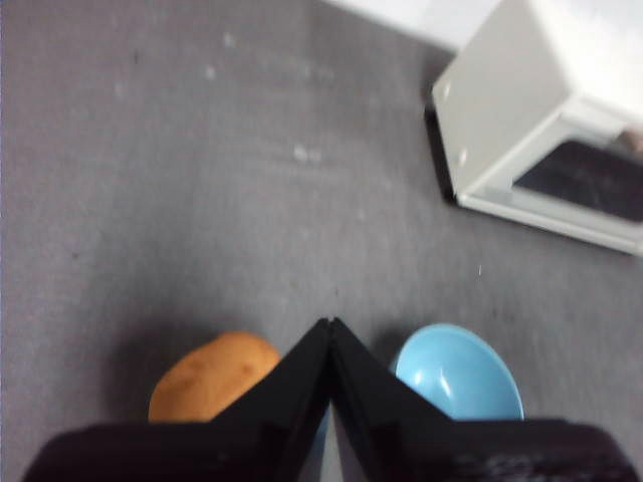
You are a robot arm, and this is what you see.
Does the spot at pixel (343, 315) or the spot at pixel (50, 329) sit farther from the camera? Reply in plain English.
Of the spot at pixel (343, 315) and the spot at pixel (50, 329), the more distant from the viewpoint is the spot at pixel (343, 315).
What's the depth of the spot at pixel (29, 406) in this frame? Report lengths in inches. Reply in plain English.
The distance from the camera to the spot at pixel (29, 406) is 11.4 inches.
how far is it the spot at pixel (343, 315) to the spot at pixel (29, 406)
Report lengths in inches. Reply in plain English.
The straight-line distance between the spot at pixel (343, 315) and the spot at pixel (29, 406) is 9.6 inches.
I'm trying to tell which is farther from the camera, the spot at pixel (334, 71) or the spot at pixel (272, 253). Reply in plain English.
Comparing the spot at pixel (334, 71) with the spot at pixel (272, 253), the object at greater depth is the spot at pixel (334, 71).
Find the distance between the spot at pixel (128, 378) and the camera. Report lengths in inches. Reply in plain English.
The spot at pixel (128, 378) appears at a camera distance of 12.6 inches.
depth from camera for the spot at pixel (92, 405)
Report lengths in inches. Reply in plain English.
The camera is separated from the spot at pixel (92, 405) by 11.9 inches.
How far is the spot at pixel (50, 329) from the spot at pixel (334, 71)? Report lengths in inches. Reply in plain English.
In the real scene, the spot at pixel (50, 329) and the spot at pixel (334, 71) are separated by 17.9 inches, point to point.
